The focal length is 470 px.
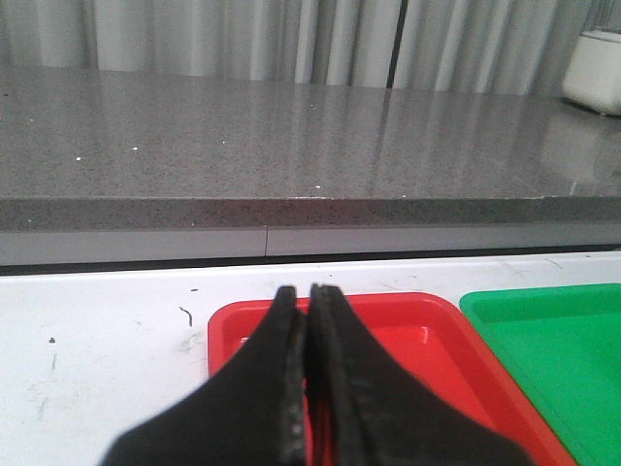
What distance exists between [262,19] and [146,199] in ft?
2.287

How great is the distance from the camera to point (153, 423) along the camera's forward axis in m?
0.064

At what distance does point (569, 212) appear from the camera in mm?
671

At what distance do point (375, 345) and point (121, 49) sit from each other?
1.139m

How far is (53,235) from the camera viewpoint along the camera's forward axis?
53.9 centimetres

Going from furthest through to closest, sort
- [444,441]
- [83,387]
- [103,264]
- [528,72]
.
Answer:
[528,72] → [103,264] → [83,387] → [444,441]

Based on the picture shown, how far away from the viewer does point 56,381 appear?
1.369 ft

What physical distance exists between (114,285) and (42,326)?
0.086 meters

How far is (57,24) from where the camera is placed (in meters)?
1.025

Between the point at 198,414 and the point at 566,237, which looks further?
the point at 566,237

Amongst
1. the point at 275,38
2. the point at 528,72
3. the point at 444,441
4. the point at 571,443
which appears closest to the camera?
the point at 444,441

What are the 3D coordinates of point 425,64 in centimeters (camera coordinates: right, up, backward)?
(29.6, 38.1, -123.9)

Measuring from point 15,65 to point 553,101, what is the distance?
4.280 ft

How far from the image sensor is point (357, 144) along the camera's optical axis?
0.785 meters

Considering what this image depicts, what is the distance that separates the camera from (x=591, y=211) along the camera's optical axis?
67.9 centimetres

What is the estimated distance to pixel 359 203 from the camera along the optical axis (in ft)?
1.943

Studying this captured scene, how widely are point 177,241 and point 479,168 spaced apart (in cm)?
45.9

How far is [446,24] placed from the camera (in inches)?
46.77

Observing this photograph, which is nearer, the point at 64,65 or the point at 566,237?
the point at 566,237

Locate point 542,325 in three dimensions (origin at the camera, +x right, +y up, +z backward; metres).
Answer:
(0.264, -0.131, -0.548)

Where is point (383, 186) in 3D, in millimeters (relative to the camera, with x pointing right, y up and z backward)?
(96, 33, -630)

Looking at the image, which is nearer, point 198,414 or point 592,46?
point 198,414

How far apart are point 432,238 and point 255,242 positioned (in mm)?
242
